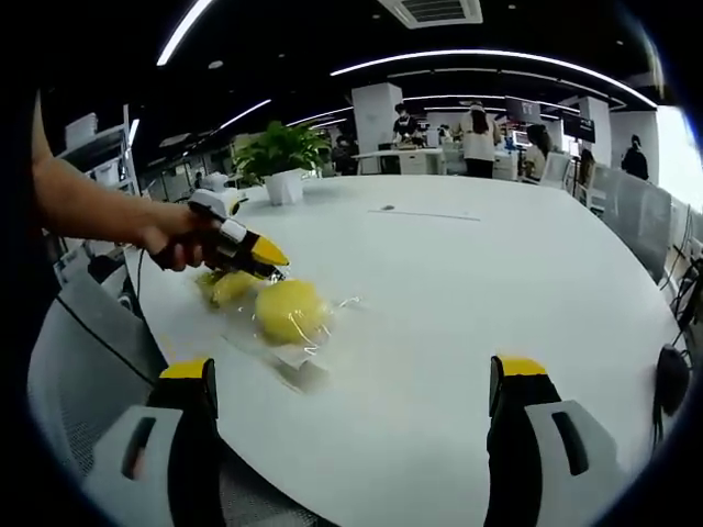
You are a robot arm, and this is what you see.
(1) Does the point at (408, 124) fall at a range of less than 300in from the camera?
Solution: yes
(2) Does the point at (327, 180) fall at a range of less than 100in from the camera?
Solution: yes
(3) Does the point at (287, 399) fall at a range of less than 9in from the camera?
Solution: yes
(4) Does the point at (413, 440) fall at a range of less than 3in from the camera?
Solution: no
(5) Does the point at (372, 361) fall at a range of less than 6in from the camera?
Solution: no
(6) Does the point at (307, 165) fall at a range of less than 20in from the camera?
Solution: no
